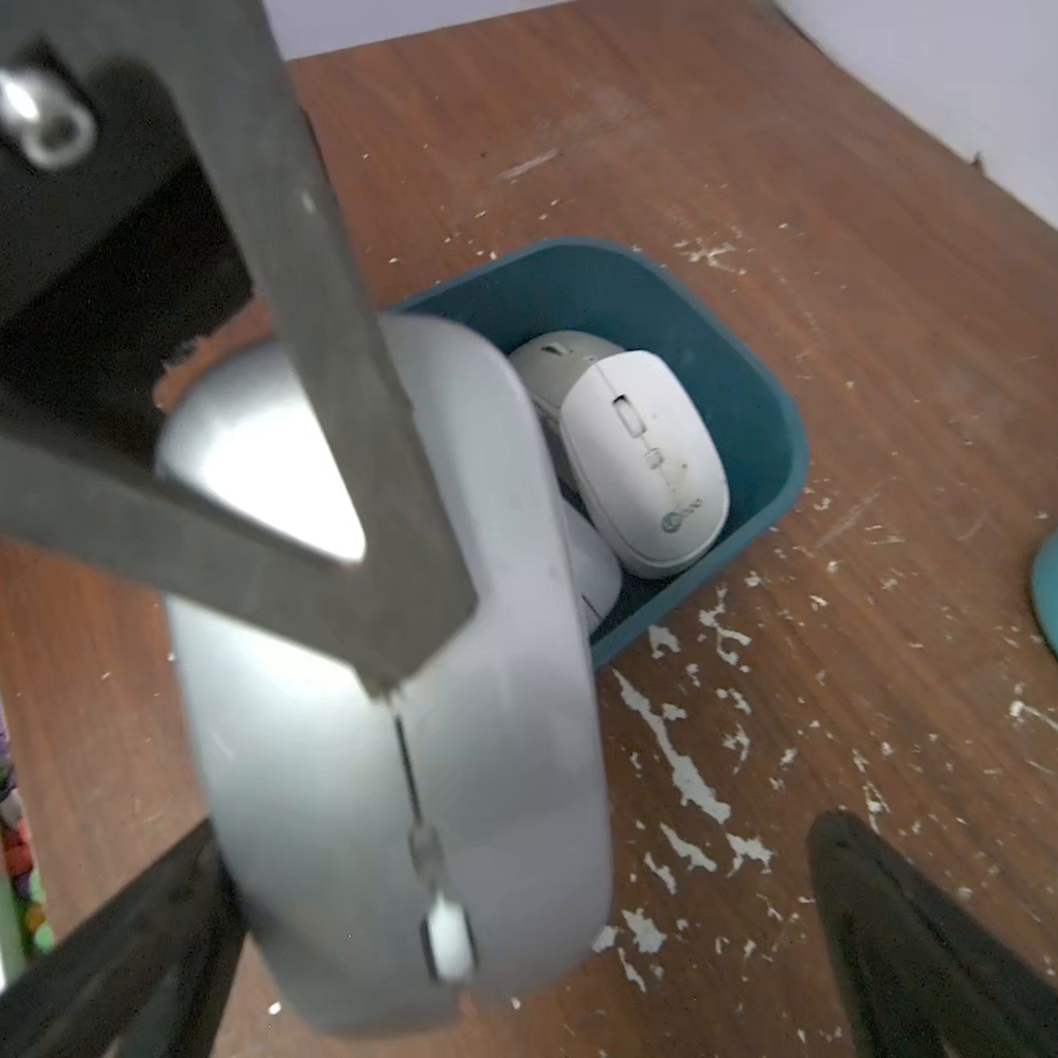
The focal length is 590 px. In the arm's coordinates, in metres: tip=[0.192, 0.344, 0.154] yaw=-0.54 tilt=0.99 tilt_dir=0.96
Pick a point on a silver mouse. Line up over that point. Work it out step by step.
Silver mouse: at (315, 779)
Going straight down, the gripper lands at: (524, 855)
Error right in the picture: about -0.029 m
Error up in the picture: about 0.007 m
Picture right, in the arm's axes = (cos(yaw), sin(yaw)) = (cos(-0.54), sin(-0.54)) = (0.858, -0.514)
Picture up, in the arm's axes = (-sin(yaw), cos(yaw)) = (0.514, 0.858)
Move = error right * picture right + error up * picture up = -0.029 * (0.858, -0.514) + 0.007 * (0.514, 0.858) = (-0.021, 0.021) m
New position = tip + move = (0.192, 0.344) + (-0.021, 0.021) = (0.171, 0.365) m
Distance to move = sqrt((-0.021)^2 + 0.021^2) = 0.030 m
Lined up before the move (within 0.02 m)? 0.030 >= 0.02, so no
